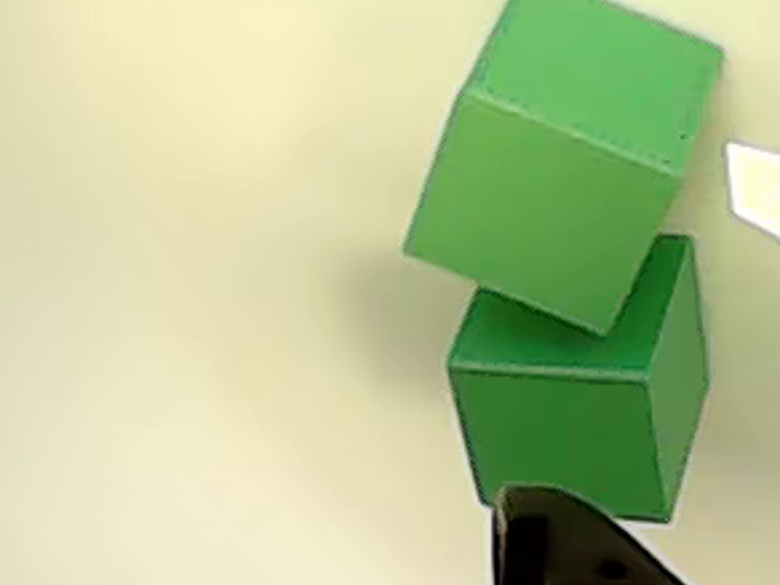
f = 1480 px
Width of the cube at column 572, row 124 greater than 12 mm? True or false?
True.
